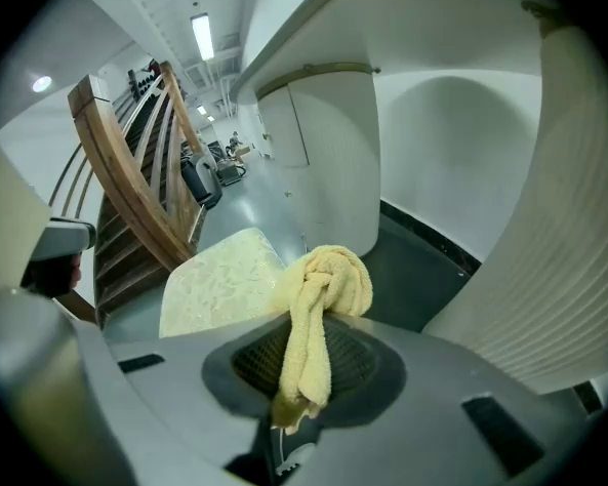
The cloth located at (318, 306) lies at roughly 9.6 cm from the camera.
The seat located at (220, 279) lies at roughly 23.1 cm from the camera.
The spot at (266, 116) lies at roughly 37.2 cm from the camera.
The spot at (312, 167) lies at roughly 41.8 cm from the camera.
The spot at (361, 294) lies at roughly 9.7 cm from the camera.
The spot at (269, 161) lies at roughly 318.8 cm from the camera.
